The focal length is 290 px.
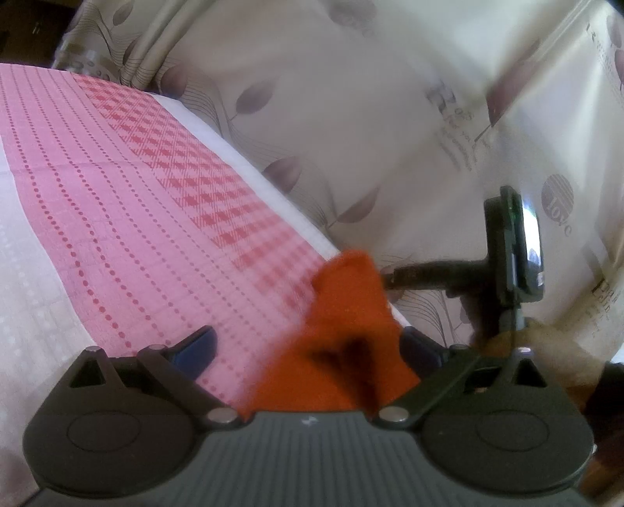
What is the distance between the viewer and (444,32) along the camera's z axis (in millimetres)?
317

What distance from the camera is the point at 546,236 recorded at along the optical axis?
35.4 cm

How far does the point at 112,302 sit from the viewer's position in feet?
0.370

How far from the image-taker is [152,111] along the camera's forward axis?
1.018 ft

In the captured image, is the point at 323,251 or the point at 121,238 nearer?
the point at 121,238

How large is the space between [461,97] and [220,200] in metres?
0.366

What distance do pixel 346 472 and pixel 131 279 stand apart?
0.140m

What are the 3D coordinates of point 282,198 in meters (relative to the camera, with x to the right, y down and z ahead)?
(-0.044, -0.089, 0.426)

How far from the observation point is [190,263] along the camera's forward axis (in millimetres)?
179

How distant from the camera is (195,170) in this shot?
0.926ft

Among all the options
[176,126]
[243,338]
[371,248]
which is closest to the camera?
[243,338]

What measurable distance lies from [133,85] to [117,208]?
408 millimetres

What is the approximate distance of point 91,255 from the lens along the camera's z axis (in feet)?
0.390

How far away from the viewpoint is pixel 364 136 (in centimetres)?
39.2

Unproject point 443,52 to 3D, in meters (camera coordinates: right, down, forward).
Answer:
(0.204, -0.318, 0.327)

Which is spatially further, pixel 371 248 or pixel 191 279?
pixel 371 248

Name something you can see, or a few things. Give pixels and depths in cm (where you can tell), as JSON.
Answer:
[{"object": "orange garment", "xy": [347, 332]}, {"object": "phone mount", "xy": [511, 250], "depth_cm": 13.3}]

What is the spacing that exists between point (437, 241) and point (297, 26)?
420 millimetres
